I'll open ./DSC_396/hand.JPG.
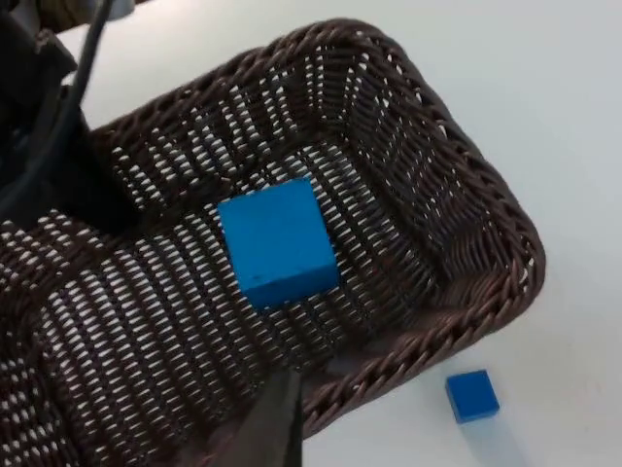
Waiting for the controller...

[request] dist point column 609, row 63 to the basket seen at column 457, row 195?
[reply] Straight-line distance, point column 609, row 63 to the basket seen at column 457, row 195: 31.0 cm.
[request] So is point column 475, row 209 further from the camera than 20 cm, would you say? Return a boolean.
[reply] true
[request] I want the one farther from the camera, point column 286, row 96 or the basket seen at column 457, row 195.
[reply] Of point column 286, row 96 and the basket seen at column 457, row 195, the more distant from the viewpoint is point column 286, row 96.
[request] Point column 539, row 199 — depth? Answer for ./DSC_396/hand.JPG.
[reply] Relative to the camera, point column 539, row 199 sits at a depth of 52.4 cm.
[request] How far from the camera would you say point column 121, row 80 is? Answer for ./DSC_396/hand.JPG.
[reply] Point column 121, row 80 has a depth from the camera of 62.8 cm.
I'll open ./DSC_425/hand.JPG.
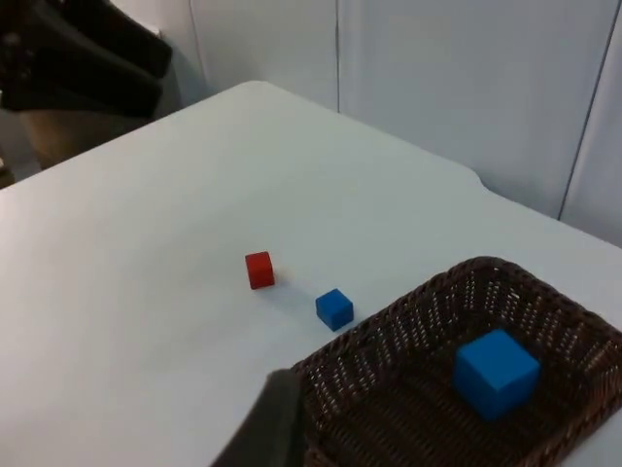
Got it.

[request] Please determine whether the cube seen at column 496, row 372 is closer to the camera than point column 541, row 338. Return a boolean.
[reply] true
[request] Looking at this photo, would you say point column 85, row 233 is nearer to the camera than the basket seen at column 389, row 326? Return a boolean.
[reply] false
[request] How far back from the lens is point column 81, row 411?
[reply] Looking through the camera, point column 81, row 411 is about 57.4 cm away.
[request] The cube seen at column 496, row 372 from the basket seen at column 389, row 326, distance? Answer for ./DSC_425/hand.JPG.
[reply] distance from the cube seen at column 496, row 372 to the basket seen at column 389, row 326 is roughly 10.2 cm
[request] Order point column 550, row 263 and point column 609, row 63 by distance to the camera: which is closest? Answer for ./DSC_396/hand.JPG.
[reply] Comparing how far point column 550, row 263 and point column 609, row 63 are from the camera, the nearer is point column 550, row 263.
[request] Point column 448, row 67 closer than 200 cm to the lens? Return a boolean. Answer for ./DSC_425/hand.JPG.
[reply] true
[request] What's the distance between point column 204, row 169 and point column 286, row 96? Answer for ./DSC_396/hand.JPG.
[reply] The straight-line distance between point column 204, row 169 and point column 286, row 96 is 9.3 cm.
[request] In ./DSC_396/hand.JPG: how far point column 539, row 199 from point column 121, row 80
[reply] The Euclidean distance from point column 539, row 199 to point column 121, row 80 measures 43.4 cm.
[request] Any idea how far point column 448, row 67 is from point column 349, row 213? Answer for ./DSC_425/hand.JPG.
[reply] The real-world distance between point column 448, row 67 and point column 349, row 213 is approximately 23.7 cm.
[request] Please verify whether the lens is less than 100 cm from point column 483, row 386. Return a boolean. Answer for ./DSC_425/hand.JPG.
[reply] true
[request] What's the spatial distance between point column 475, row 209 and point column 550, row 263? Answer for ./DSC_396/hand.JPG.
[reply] The distance of point column 475, row 209 from point column 550, row 263 is about 15.9 cm.
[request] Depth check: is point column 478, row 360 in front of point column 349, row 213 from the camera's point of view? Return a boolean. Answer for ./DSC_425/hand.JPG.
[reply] true
